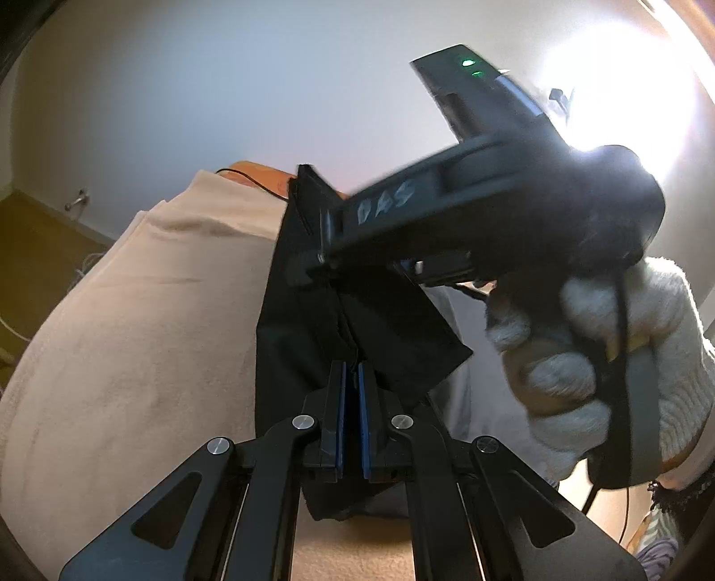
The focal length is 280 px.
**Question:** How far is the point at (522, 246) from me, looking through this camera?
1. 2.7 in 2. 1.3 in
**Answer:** 1. 2.7 in

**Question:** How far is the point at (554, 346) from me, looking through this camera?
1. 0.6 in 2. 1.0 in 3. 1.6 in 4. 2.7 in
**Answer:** 4. 2.7 in

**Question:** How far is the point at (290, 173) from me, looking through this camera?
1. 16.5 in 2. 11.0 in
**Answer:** 1. 16.5 in

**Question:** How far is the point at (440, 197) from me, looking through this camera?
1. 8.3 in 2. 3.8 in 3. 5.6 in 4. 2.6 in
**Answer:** 4. 2.6 in

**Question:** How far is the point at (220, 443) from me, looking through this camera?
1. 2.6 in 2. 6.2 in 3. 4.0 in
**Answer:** 1. 2.6 in

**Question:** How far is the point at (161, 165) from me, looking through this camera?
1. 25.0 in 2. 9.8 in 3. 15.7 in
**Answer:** 3. 15.7 in

